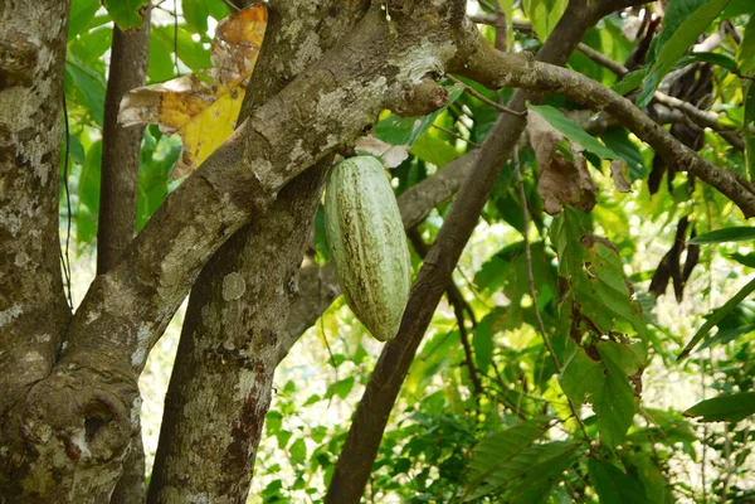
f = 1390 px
Q: Can you estimate how far the large green leaf seen at (594, 276) is from the green cacao pod seen at (368, 243)? No need to be exact. Reply in plain English.
A: Straight-line distance, the green cacao pod seen at (368, 243) to the large green leaf seen at (594, 276): 31 cm.
Q: how far between the surface at (576, 315) and the surface at (315, 180)
No need to be exact. Answer in a sentence.
A: The distance from the surface at (576, 315) to the surface at (315, 180) is 36 cm.
Q: how far is the surface at (550, 189) from the surface at (134, 266) in real life
No need to be exact. Answer in a sentence.
A: The Euclidean distance from the surface at (134, 266) to the surface at (550, 189) measures 37 cm.
Q: Tell me how far into the scene the green cacao pod seen at (368, 243) sits, measured from the camera. No need to be exact. Answer in a sentence.
A: The distance from the camera to the green cacao pod seen at (368, 243) is 120 cm.
Q: Going by depth from the camera, is the surface at (576, 315) the nearer one relative to the surface at (550, 189)? Yes or no?
A: no
Q: Depth check: which is nearer the camera, the surface at (134, 266) or the large green leaf seen at (594, 276)? Answer in a sentence.
A: Measured from the camera, the closer of the surface at (134, 266) and the large green leaf seen at (594, 276) is the surface at (134, 266).
